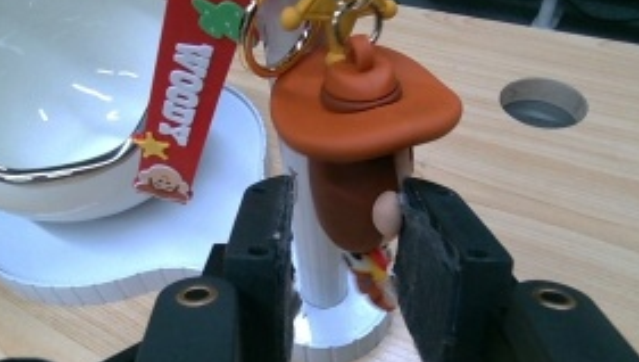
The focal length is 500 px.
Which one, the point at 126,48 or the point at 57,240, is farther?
the point at 126,48

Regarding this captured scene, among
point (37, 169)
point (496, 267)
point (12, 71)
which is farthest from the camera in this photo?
point (12, 71)

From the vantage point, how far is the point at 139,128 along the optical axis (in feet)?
0.638

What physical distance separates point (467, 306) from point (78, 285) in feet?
0.637

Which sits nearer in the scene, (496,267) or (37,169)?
(496,267)

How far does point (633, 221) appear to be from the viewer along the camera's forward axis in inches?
9.35

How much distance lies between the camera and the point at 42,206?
0.201 metres

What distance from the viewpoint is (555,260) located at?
0.740 feet

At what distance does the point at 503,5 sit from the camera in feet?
5.313

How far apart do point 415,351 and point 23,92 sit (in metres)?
0.230

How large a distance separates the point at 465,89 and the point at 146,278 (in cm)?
22.0

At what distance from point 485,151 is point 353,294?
124mm

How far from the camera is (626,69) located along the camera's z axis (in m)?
0.320

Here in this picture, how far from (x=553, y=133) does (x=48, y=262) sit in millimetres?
274

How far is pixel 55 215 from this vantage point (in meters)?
0.210

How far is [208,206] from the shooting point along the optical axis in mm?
246

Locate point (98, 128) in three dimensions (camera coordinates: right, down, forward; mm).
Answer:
(-120, -28, 267)

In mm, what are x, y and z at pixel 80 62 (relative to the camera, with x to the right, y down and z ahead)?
(-130, -64, 268)

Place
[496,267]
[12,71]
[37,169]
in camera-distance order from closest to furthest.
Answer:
[496,267], [37,169], [12,71]

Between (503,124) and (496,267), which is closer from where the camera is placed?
(496,267)

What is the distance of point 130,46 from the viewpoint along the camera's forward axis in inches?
10.42

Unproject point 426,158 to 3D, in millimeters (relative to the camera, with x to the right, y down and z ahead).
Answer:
(59, -12, 277)

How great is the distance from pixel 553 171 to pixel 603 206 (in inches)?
1.17
